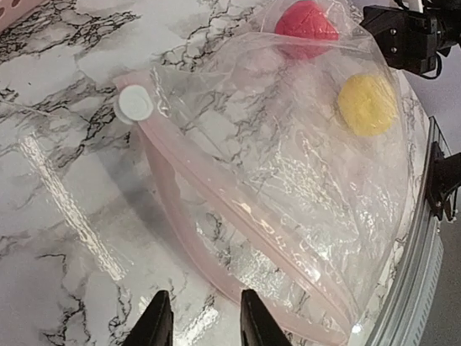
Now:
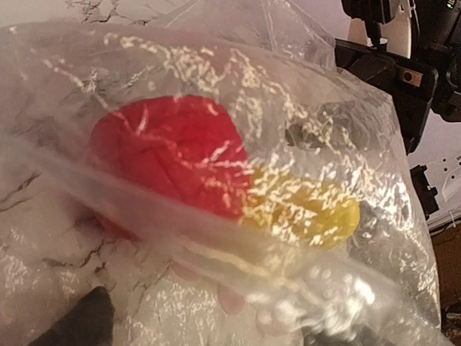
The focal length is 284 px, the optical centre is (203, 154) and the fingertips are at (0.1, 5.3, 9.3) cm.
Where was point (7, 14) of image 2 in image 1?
[163, 15]
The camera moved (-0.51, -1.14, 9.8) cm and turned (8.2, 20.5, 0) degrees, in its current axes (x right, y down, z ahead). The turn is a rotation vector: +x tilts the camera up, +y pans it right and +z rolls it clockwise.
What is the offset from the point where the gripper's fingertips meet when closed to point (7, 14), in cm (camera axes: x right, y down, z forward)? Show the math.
In image 1: (163, 15)
Lens distortion: too large to triangulate
Depth ~ 12.2 cm
Right of the camera ~ -11.3 cm
Down from the camera ~ -8.0 cm
From the fingertips = (right, down, depth) - fingertips = (-11.3, -8.0, 12.2) - (0.1, 5.3, 9.3) = (-11.4, -13.3, 2.9) cm
Between the fingers? no
